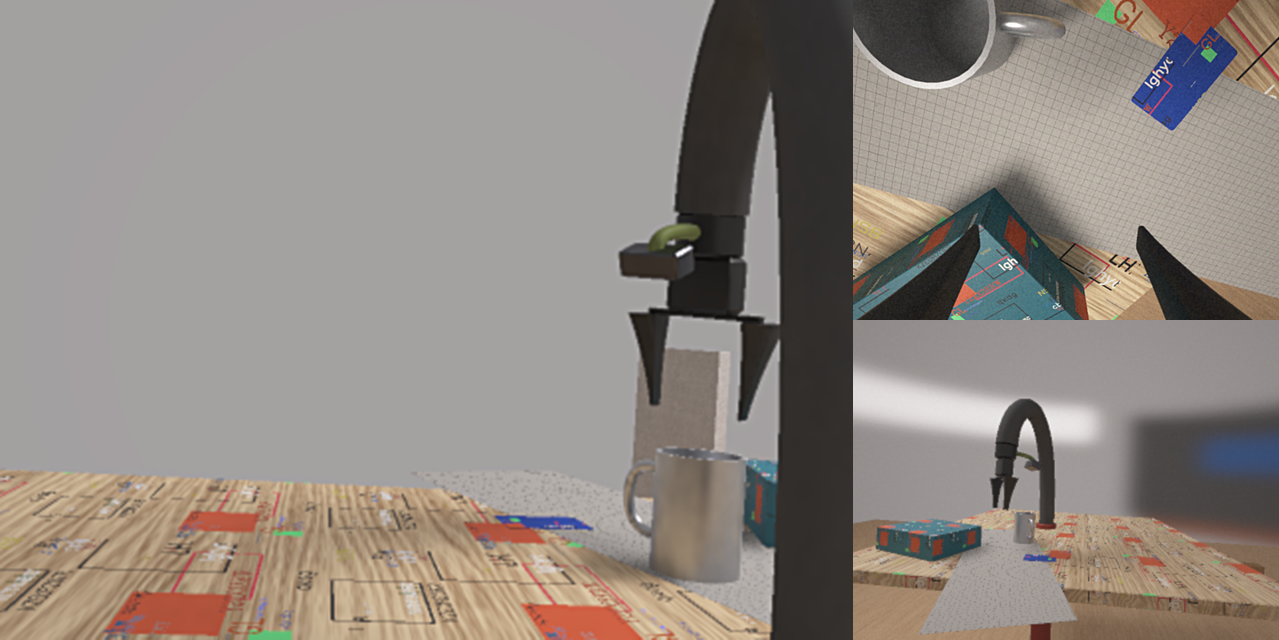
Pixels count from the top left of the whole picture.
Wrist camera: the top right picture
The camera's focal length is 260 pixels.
Checking: how far is the surface at (1204, 214) from my camera right now? Measure in centimetres. Tell me briefly.
Approximately 29.8cm.

depth check: the surface at (1241, 230) beyond the card at (1184, 73)?
yes

Quick check: how far is the mug at (941, 36) from the card at (1184, 73)? Measure in centimetres. Tell me briefly.
Looks like 20.7cm.

Note to self: check how much farther the surface at (1136, 134) is from the camera than the mug at (941, 36). Measure in centimetres. Tell me briefly.
Close to 4.6cm.

please estimate depth for the box at (996, 278)
Measure in centimetres. Tell me briefly.
Roughly 23.2cm from the viewpoint.

Is the surface at (1121, 227) more remote from the camera than the surface at (932, 140)?
yes

